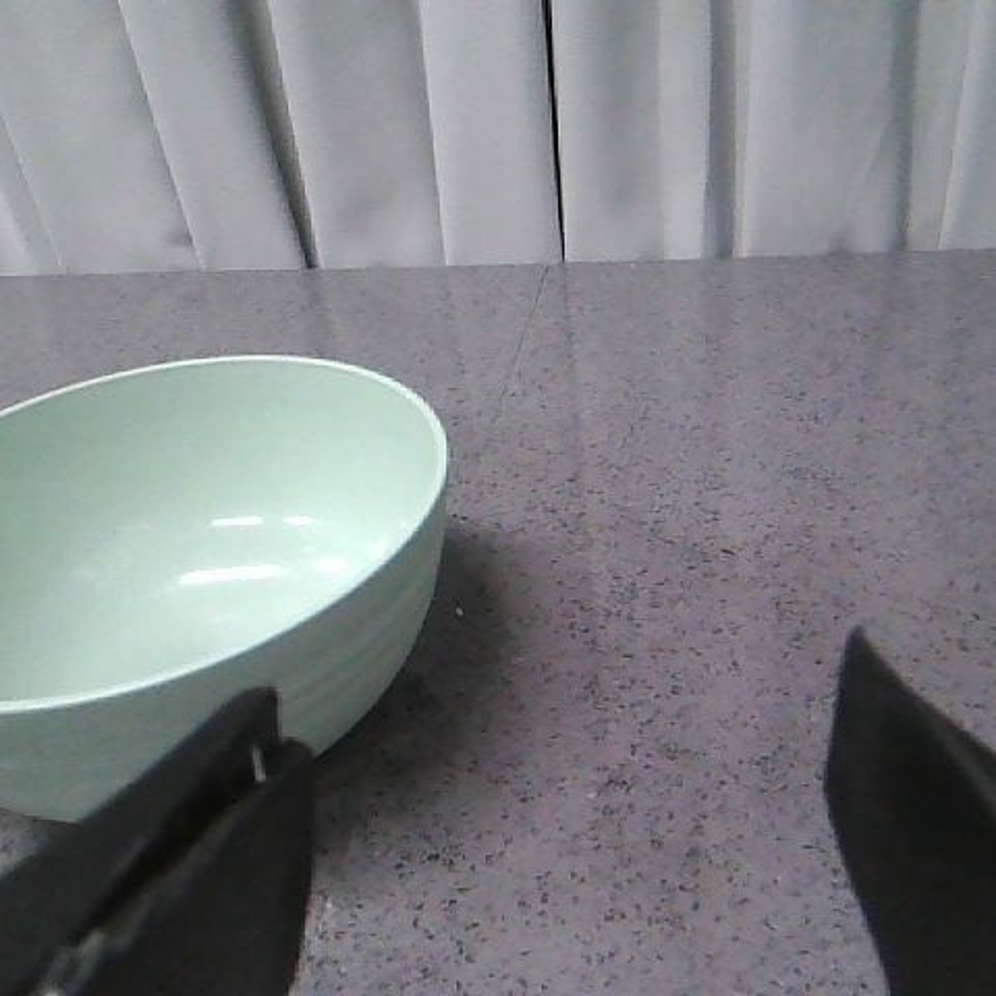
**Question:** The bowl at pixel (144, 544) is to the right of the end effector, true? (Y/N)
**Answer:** N.

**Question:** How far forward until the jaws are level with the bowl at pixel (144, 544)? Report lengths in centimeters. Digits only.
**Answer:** 27.9

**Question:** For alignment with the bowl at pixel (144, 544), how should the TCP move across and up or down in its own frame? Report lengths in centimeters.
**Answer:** 16.5 left, 10.1 down

